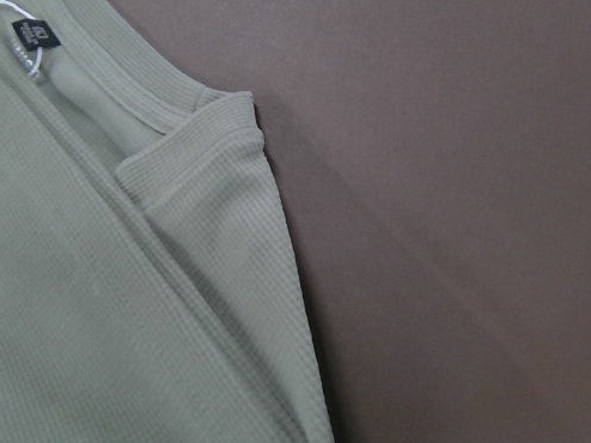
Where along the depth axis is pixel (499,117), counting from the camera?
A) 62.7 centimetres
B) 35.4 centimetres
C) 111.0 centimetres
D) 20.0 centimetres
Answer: D
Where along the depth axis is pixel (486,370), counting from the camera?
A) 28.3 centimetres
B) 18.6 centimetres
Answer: B
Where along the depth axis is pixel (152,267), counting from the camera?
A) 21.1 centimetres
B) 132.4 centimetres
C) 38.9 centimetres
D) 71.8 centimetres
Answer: A
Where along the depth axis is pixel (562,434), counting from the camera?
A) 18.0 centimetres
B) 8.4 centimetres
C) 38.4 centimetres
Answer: A
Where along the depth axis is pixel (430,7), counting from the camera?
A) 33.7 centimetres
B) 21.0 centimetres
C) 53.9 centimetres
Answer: B
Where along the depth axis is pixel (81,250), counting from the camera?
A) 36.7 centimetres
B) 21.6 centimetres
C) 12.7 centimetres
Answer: B
